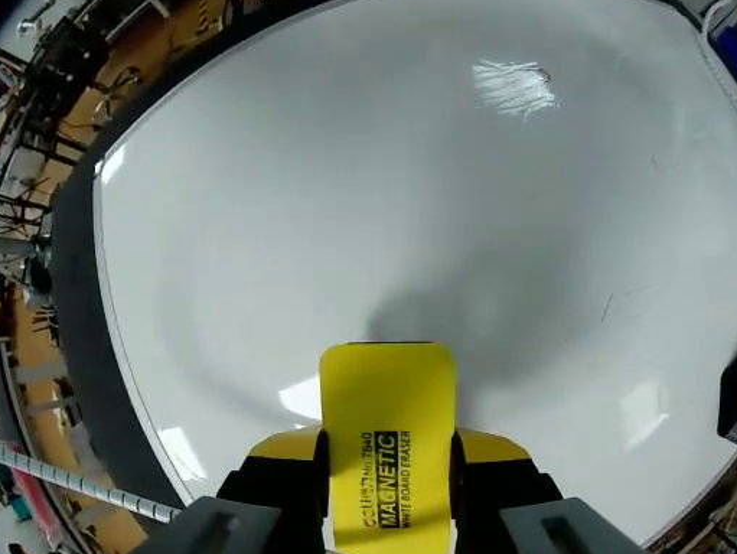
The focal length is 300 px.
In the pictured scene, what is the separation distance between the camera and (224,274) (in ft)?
0.573

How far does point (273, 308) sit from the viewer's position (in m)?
0.168

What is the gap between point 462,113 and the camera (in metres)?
0.160

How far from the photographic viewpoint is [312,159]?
17.2cm

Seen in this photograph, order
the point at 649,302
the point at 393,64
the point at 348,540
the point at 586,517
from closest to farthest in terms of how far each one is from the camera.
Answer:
the point at 586,517 → the point at 348,540 → the point at 649,302 → the point at 393,64

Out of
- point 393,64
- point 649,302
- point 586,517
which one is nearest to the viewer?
point 586,517

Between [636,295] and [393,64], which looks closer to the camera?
[636,295]

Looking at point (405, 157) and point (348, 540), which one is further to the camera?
point (405, 157)

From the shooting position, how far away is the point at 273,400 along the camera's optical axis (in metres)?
0.164

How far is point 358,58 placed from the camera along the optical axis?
17.4 cm

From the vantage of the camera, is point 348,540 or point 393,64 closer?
point 348,540

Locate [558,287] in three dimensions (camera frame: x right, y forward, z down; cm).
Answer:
(10.5, 14.4, 0.4)

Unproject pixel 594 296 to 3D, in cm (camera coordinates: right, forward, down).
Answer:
(13.0, 14.0, 0.9)

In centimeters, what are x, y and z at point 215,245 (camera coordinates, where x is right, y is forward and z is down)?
(-9.8, 17.7, -2.1)

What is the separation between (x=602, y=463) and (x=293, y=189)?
0.267m

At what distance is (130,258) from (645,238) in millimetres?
378

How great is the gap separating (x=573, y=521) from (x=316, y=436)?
76 mm

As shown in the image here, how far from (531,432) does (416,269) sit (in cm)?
11.6

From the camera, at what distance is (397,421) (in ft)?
0.297

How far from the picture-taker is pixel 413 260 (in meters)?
0.158

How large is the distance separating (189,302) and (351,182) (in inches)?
5.10

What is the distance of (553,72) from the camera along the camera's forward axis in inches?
6.01

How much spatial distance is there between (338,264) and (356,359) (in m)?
0.076
